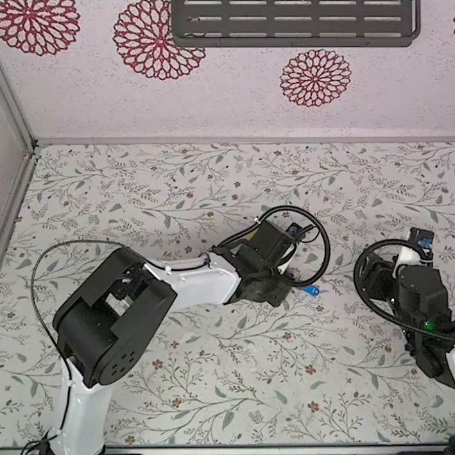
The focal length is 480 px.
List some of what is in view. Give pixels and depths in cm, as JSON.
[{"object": "thin black left cable", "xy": [54, 252], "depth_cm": 102.9}]
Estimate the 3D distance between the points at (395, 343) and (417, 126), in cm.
61.2
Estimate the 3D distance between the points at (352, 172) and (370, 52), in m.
0.286
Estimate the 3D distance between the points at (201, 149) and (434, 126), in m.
0.619
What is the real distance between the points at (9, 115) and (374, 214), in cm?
91.5
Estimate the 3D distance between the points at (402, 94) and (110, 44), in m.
0.707
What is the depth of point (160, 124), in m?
1.237
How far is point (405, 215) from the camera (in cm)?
109.9
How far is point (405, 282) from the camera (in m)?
0.696
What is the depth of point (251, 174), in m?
1.167
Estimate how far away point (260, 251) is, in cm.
76.7
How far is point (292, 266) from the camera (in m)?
1.007
